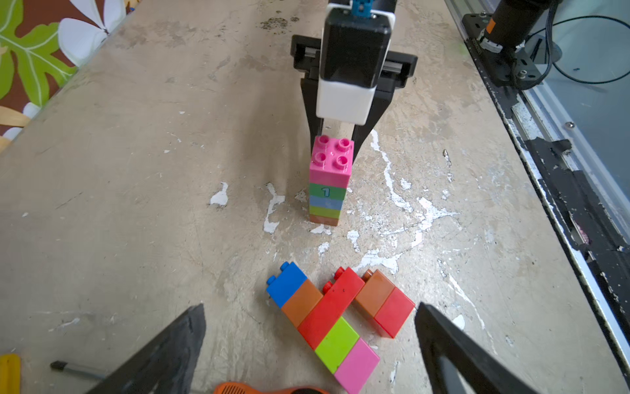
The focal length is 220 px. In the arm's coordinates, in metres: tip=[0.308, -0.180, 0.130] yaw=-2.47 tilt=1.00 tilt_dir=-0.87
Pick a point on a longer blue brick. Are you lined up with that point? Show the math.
Longer blue brick: pixel (285, 285)
Going straight down, the gripper lands at: (318, 324)
Offset right in the picture ~ -0.028 m
Offset up in the picture ~ 0.027 m
Picture right, in the arm's axes = (cos(yaw), sin(yaw)) = (cos(-2.47), sin(-2.47)) = (-0.783, -0.622)
Picture up, in the arm's axes = (-sin(yaw), cos(yaw)) = (0.622, -0.783)
Move = offset right * picture right + offset up * picture up = -0.028 * (-0.783, -0.622) + 0.027 * (0.622, -0.783) = (0.039, -0.004) m
Goal = tip + move = (0.308, -0.180) + (0.039, -0.004) = (0.347, -0.184) m
Distance to move = sqrt(0.039**2 + (-0.004)**2) = 0.039 m
Lined up (within 0.02 m)? 0.039 >= 0.02, so no
